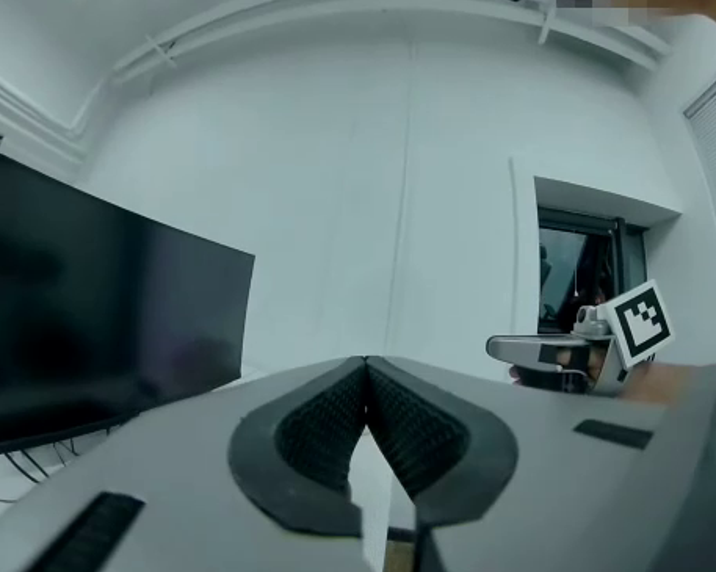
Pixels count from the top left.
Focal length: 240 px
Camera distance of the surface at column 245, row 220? 1.122 m
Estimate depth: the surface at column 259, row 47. 1.255 m
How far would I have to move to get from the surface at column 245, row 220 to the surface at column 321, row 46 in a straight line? 1.385 m
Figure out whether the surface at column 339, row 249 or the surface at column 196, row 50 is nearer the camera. the surface at column 339, row 249
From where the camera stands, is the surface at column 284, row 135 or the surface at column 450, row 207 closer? the surface at column 450, row 207
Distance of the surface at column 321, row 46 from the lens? 1.141 m
